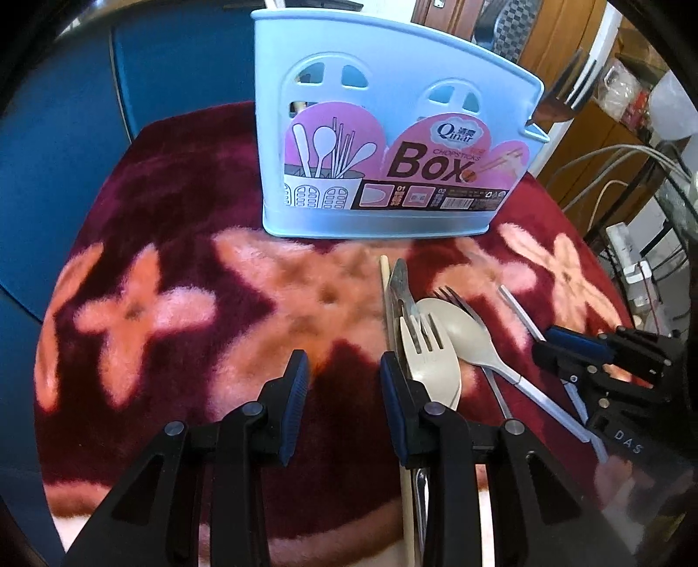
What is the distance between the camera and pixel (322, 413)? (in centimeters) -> I'd estimate 11.3 cm.
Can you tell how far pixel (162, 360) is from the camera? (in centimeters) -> Depth: 11.0 cm.
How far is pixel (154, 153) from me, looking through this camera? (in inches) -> Looks like 8.4 in.
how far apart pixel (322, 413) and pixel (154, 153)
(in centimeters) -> 31.1 cm or so.
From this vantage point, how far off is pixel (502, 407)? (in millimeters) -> Looks like 124 mm.
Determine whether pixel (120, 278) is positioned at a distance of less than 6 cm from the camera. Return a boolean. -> False
